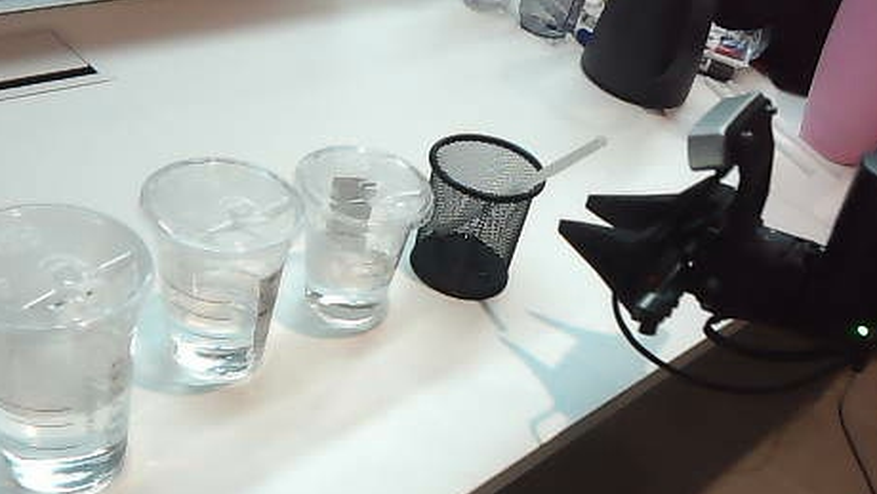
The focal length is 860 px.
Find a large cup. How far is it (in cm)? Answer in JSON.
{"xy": [46, 283], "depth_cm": 40.5}
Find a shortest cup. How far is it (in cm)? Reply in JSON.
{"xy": [368, 197], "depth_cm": 57.6}
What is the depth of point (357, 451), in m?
0.559
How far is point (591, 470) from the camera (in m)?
1.643
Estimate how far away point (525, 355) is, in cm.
66.0
